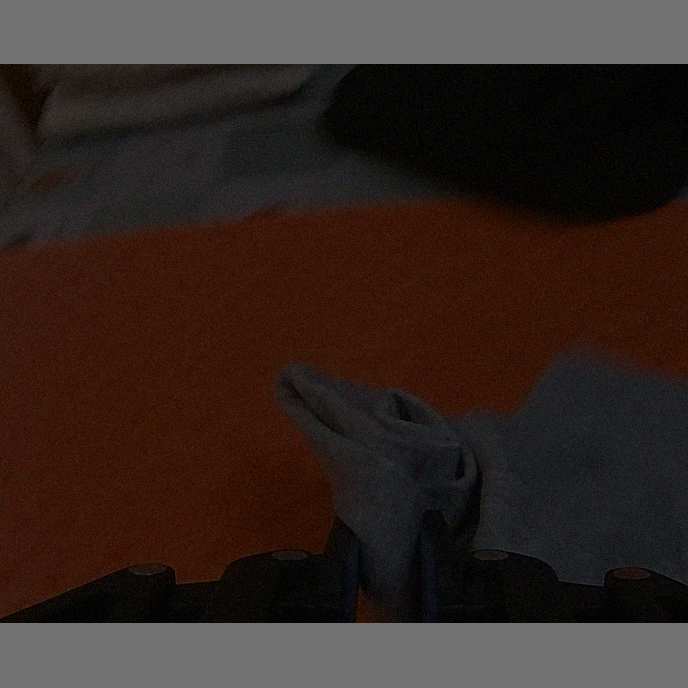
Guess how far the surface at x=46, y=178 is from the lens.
0.52m

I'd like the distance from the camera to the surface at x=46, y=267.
0.42m

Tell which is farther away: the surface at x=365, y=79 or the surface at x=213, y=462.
the surface at x=365, y=79

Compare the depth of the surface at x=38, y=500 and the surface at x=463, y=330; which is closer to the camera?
the surface at x=38, y=500

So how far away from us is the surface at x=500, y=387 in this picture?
0.31m

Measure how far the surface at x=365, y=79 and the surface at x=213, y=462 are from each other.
0.31m

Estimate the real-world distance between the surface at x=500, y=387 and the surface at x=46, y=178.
0.44m

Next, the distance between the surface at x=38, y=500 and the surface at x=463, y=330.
0.24m

